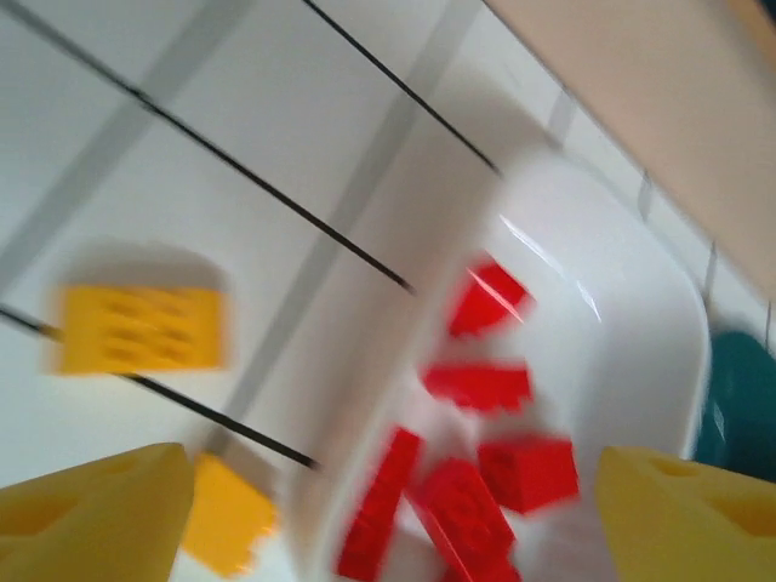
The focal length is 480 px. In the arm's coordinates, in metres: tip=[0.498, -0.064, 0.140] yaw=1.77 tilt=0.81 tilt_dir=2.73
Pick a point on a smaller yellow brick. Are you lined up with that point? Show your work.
Smaller yellow brick: at (232, 515)
Going straight down, the gripper lands at: (232, 419)
Gap right in the picture ≈ -0.002 m
Gap up in the picture ≈ -0.035 m
Picture right, in the arm's axes = (cos(yaw), sin(yaw)) = (cos(1.77), sin(1.77)) = (-0.198, 0.980)
Picture up, in the arm's axes = (-sin(yaw), cos(yaw)) = (-0.980, -0.198)
Move = gap right × picture right + gap up × picture up = -0.002 × (-0.198, 0.980) + (-0.035) × (-0.980, -0.198) = (0.035, 0.005) m
Goal = tip + move = (0.498, -0.064) + (0.035, 0.005) = (0.533, -0.059) m
Distance to move = √(0.035² + 0.005²) = 0.035 m
Lined up (within 0.02 m)? 0.035 ≥ 0.02, so no
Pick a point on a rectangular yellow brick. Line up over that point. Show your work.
Rectangular yellow brick: at (140, 329)
Going straight down, the gripper lands at: (232, 419)
Gap right in the picture ≈ -0.040 m
Gap up in the picture ≈ 0.035 m
Picture right, in the arm's axes = (cos(yaw), sin(yaw)) = (cos(1.77), sin(1.77)) = (-0.198, 0.980)
Picture up, in the arm's axes = (-sin(yaw), cos(yaw)) = (-0.980, -0.198)
Move = gap right × picture right + gap up × picture up = -0.040 × (-0.198, 0.980) + 0.035 × (-0.980, -0.198) = (-0.026, -0.046) m
Goal = tip + move = (0.498, -0.064) + (-0.026, -0.046) = (0.472, -0.110) m
Distance to move = √((-0.026)² + (-0.046)²) = 0.053 m
Lined up to begin with (within 0.02 m)? 0.053 ≥ 0.02, so no
